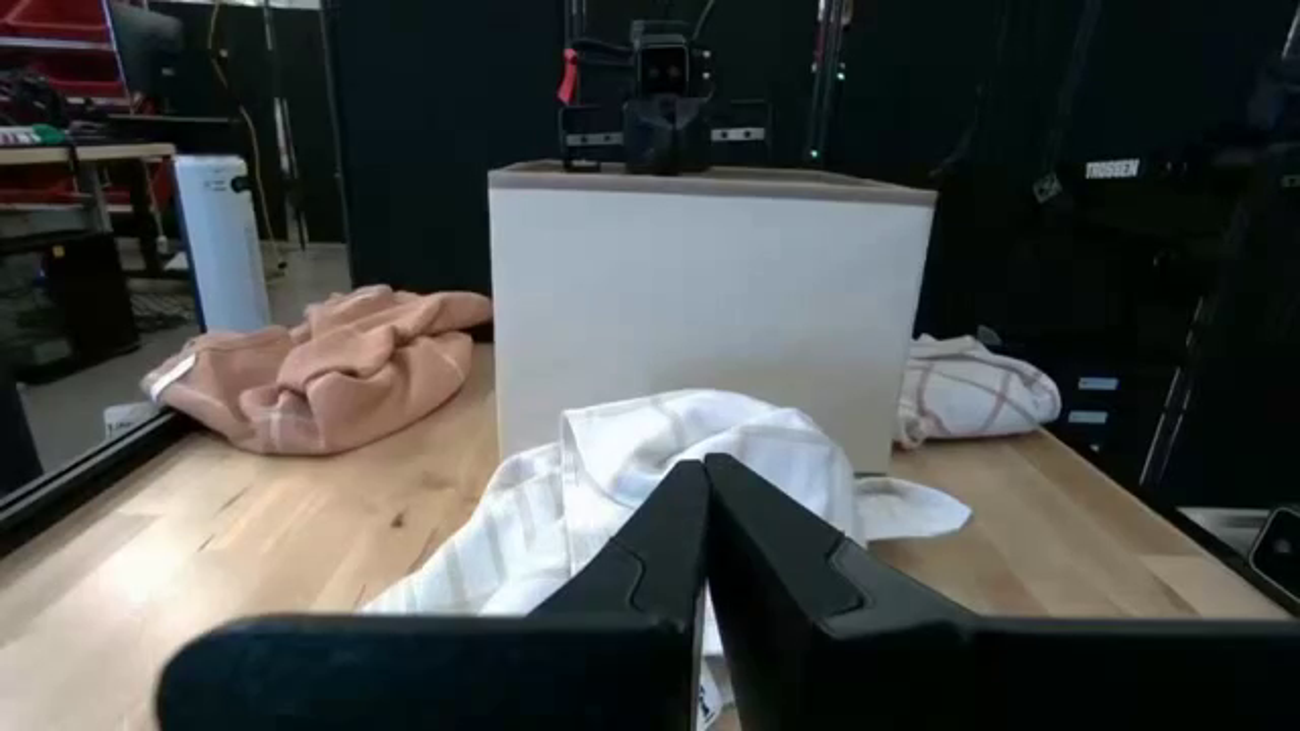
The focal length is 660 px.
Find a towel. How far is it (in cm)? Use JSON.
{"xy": [571, 486], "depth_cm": 33.6}
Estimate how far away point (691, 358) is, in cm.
46.9
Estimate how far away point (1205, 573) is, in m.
0.41
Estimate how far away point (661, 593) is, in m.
0.06
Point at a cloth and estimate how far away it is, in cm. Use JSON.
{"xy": [309, 388], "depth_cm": 50.7}
